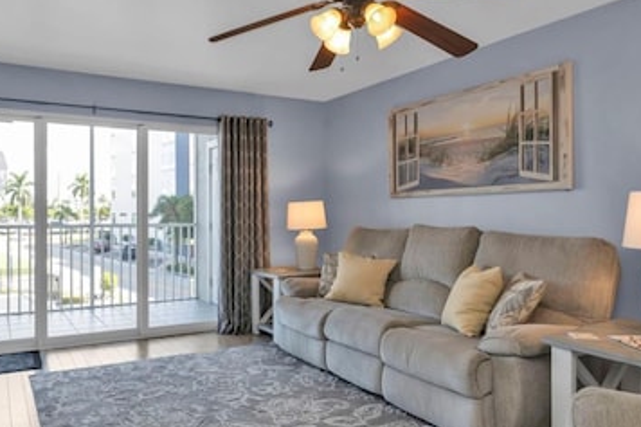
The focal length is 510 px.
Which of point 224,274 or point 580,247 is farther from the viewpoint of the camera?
point 224,274

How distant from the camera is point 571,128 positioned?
11.5 ft

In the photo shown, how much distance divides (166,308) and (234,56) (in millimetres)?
2864

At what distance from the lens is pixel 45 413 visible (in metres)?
2.81

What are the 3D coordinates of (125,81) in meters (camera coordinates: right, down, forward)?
(-1.82, -1.22, 4.48)

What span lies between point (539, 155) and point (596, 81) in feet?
1.78

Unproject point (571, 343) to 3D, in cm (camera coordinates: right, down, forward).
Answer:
(113, 60, 254)

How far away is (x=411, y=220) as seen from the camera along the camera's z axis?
468cm

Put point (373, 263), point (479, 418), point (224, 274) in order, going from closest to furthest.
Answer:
point (479, 418)
point (373, 263)
point (224, 274)

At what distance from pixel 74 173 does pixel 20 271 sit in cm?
105

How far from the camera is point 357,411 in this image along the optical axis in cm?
311

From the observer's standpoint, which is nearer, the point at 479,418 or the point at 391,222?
the point at 479,418

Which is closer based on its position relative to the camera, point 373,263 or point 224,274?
point 373,263

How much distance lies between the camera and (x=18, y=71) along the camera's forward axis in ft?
13.0

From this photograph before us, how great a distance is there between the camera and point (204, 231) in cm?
539

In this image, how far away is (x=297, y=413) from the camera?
9.97 feet

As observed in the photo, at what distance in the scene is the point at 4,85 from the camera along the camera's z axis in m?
3.90

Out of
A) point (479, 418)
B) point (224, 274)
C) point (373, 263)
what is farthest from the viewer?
point (224, 274)

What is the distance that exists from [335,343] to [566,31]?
2552 millimetres

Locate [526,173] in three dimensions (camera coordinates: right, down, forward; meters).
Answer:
(1.38, -0.27, 3.74)

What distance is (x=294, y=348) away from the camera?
160 inches

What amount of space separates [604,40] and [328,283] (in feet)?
8.19

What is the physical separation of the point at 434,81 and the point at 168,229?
2902mm
